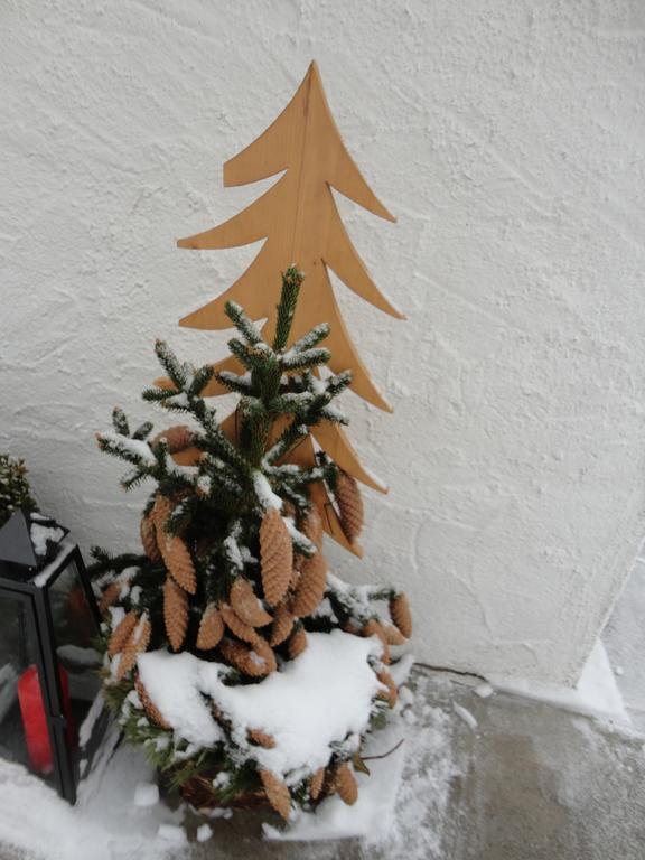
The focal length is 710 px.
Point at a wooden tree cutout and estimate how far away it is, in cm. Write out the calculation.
Pixel: (299, 244)
Edges: (309, 66), (329, 533)
Size in pixels = √((329 − 309)² + (533 − 66)²) = 467 px
Physical size ≈ 55.0 cm
Distance from the camera = focal length × physical size / size in pixels = 710 × 55.0 / 467 = 83.6 cm
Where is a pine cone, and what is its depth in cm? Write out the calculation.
Pixel: (274, 557)
Edges: (273, 507), (274, 605)
Size in pixels = √((274 − 273)² + (605 − 507)²) = 98 px
Physical size ≈ 10.6 cm
Distance from the camera = focal length × physical size / size in pixels = 710 × 10.6 / 98 = 76.8 cm
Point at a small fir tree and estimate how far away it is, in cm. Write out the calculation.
Pixel: (240, 567)
Edges: (231, 800), (293, 267)
Size in pixels = √((293 − 231)² + (800 − 267)²) = 537 px
Physical size ≈ 66.5 cm
Distance from the camera = focal length × physical size / size in pixels = 710 × 66.5 / 537 = 87.9 cm
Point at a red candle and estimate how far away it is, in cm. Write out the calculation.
Pixel: (40, 718)
Edges: (35, 666), (43, 773)
Size in pixels = √((43 − 35)² + (773 − 666)²) = 107 px
Physical size ≈ 14.6 cm
Distance from the camera = focal length × physical size / size in pixels = 710 × 14.6 / 107 = 96.9 cm
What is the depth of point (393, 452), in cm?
113.0
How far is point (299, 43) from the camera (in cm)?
91.4
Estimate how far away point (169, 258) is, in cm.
104.9
